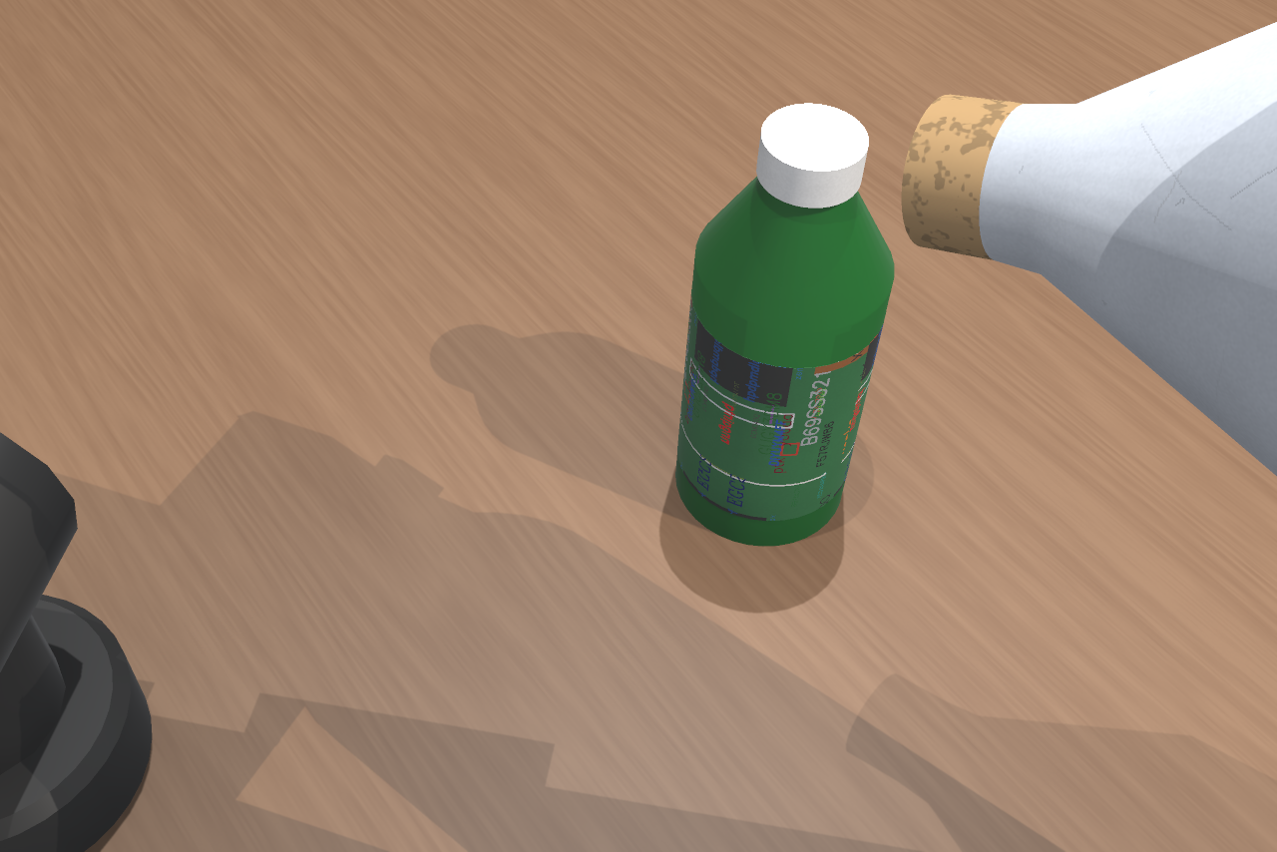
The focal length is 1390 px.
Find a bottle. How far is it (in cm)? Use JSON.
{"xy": [782, 334], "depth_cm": 40.3}
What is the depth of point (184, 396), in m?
0.518
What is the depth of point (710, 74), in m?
0.659
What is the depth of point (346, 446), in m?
0.505
